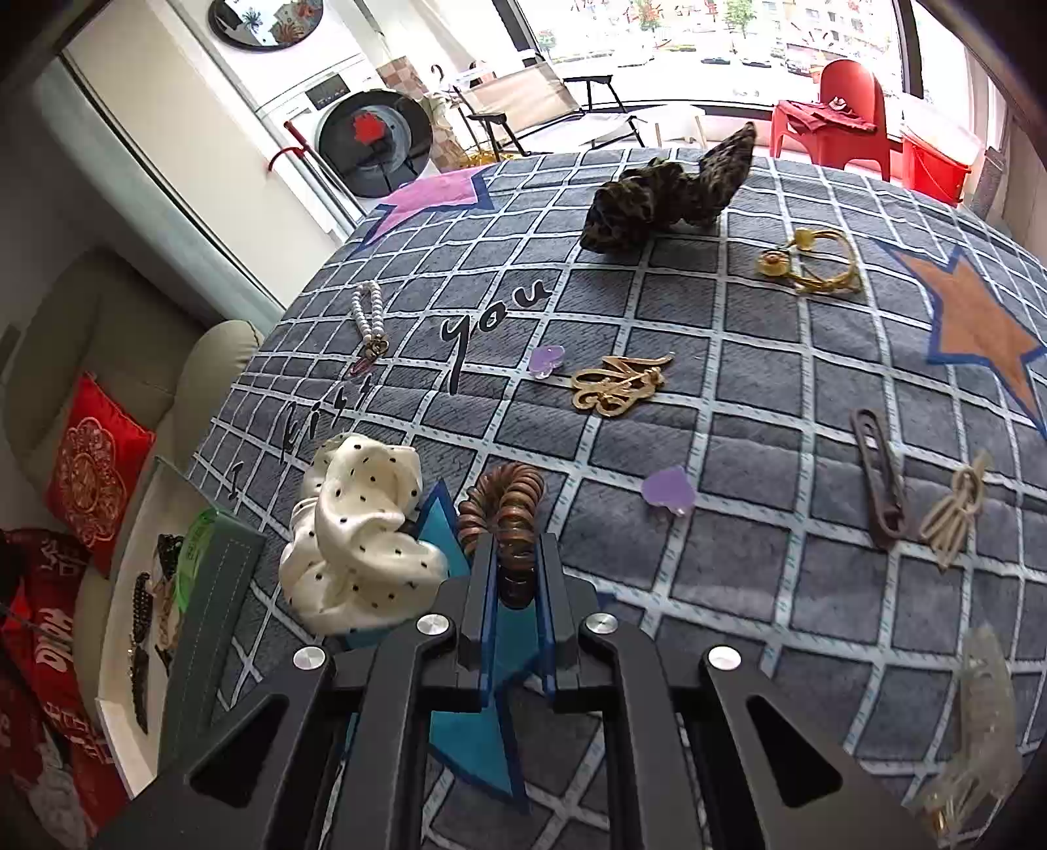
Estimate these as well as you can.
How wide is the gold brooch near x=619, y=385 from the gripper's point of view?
Somewhere near 3.8 centimetres.
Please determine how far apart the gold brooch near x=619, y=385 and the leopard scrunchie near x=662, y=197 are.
Looks like 10.6 centimetres.
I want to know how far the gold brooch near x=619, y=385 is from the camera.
Its depth is about 16.1 centimetres.
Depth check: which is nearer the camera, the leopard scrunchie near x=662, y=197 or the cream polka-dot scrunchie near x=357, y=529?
The cream polka-dot scrunchie, by the look of it.
